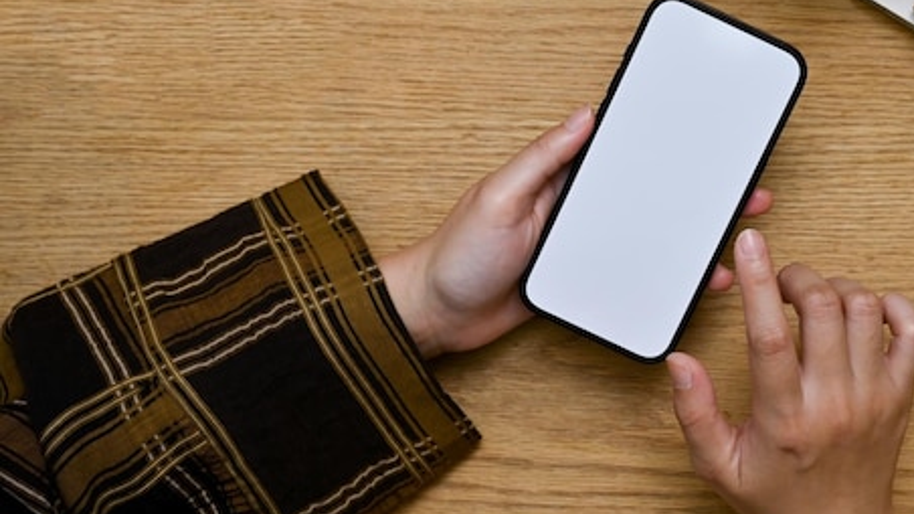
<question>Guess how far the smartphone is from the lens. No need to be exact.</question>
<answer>0.66 m</answer>
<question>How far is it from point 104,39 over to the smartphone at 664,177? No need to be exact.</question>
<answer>0.24 m</answer>
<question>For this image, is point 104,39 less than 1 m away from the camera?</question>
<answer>Yep</answer>
